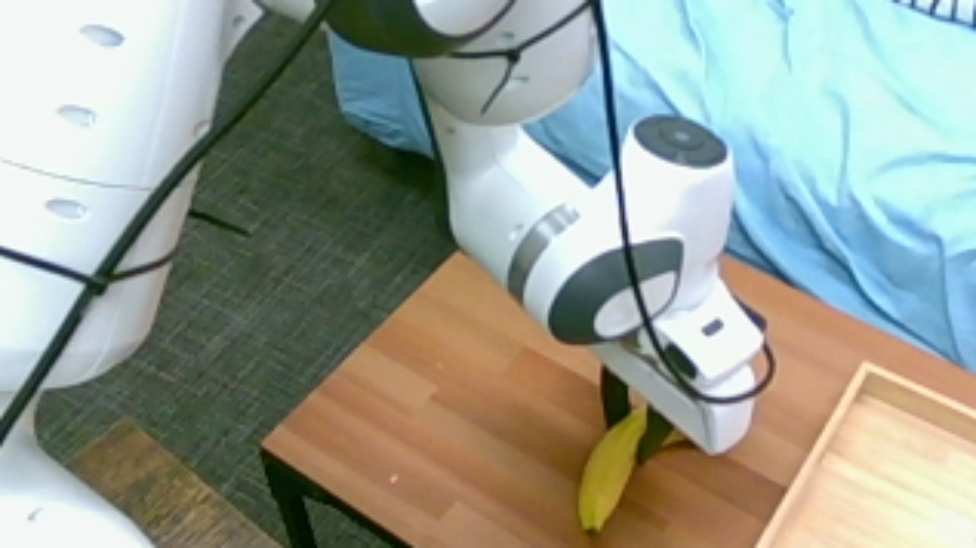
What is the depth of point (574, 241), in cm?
83.9
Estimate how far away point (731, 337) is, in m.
0.94
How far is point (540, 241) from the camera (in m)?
0.85
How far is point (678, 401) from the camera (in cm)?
99.2
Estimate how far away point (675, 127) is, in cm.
87.9
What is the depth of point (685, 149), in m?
0.86
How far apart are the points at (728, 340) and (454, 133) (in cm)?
28.0
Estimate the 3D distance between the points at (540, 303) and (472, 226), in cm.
7.6
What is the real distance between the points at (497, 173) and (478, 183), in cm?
1.6
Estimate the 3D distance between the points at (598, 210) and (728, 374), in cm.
18.0
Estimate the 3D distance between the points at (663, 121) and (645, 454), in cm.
33.4
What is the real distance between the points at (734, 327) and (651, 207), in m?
0.15
